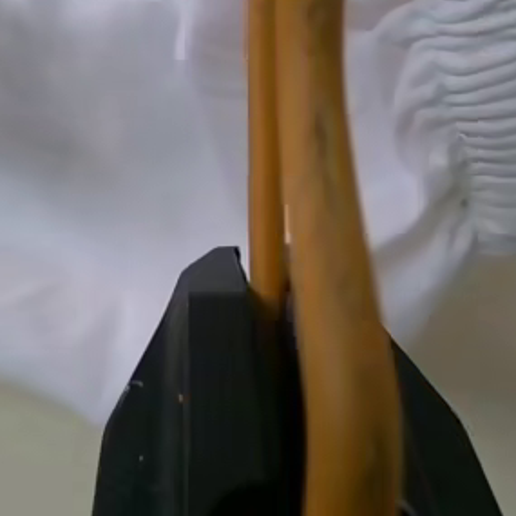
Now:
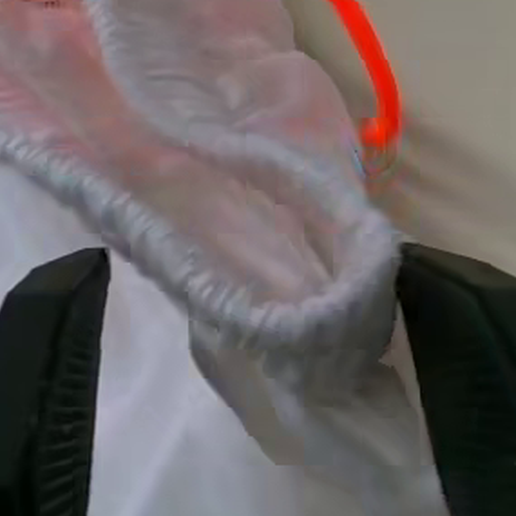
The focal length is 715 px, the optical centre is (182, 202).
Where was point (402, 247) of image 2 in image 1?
on the gripper
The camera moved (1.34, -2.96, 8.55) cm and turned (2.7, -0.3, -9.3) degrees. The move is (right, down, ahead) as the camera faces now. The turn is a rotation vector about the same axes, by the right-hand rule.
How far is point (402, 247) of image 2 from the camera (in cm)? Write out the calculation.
In image 1: it moves with the camera, so can't triangulate
Depth by eye: about 8.4 cm
